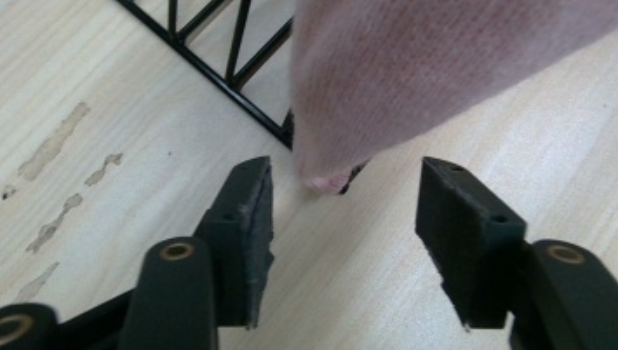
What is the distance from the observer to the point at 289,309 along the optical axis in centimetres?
15.2

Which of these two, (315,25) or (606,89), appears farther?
(606,89)

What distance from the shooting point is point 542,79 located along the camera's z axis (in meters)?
0.167

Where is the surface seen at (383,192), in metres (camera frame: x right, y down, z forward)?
(0.031, 0.007, 0.159)

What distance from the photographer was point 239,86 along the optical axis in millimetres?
163

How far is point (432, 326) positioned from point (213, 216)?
0.380 ft

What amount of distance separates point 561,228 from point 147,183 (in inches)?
6.89

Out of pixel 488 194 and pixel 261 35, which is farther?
pixel 261 35

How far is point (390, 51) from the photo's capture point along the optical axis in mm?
62

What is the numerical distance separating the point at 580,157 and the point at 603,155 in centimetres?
1.0

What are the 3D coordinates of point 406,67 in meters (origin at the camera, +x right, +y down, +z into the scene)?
(0.016, -0.018, 0.062)

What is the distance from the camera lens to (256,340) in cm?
15.0

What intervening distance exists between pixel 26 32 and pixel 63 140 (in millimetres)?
54

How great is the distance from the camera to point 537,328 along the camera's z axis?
0.064 metres

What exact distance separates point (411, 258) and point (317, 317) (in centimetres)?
4.5

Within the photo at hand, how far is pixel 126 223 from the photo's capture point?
155 millimetres

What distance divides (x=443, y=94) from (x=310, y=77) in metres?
0.028

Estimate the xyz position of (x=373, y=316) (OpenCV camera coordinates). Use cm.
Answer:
(2.6, 5.6, 15.2)

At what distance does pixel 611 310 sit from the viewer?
2.13 inches

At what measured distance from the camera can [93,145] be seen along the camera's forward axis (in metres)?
0.159

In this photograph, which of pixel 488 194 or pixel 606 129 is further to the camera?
pixel 606 129
